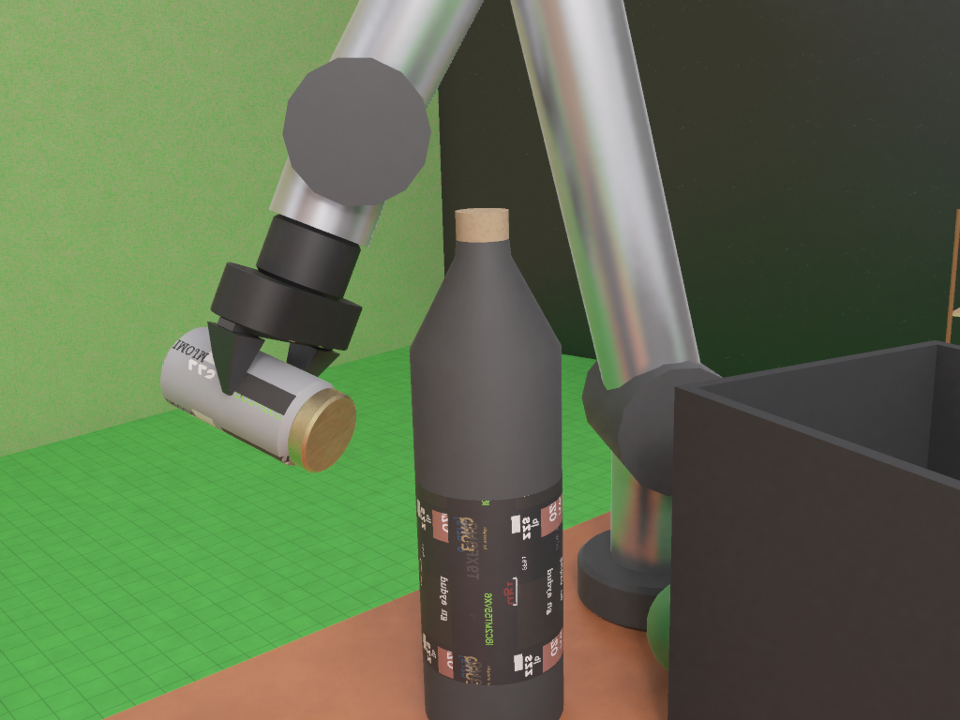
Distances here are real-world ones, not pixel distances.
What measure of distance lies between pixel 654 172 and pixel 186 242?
297.5 cm

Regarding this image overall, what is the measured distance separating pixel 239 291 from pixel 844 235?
9.758ft

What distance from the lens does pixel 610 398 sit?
2.354 feet

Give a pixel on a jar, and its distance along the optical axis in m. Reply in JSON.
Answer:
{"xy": [262, 404], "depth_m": 0.659}

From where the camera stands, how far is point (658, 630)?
2.121 ft

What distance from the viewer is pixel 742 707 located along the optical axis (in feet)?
1.729

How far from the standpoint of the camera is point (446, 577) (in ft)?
1.920

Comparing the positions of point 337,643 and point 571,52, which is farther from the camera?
point 337,643

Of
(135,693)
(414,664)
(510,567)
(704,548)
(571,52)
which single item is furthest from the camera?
(135,693)

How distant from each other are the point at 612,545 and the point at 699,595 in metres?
0.217

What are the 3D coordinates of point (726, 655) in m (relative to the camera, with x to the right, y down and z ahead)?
(0.129, 0.155, 0.534)

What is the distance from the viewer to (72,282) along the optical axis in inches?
123.55

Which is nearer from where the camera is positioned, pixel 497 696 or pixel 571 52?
pixel 497 696

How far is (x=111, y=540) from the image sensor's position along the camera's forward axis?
7.931ft

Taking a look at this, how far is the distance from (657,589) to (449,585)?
197 mm

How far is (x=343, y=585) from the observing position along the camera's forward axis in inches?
84.88

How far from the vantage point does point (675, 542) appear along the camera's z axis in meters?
0.561

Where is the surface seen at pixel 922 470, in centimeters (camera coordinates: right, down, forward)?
(17.9, 4.5, 41.2)
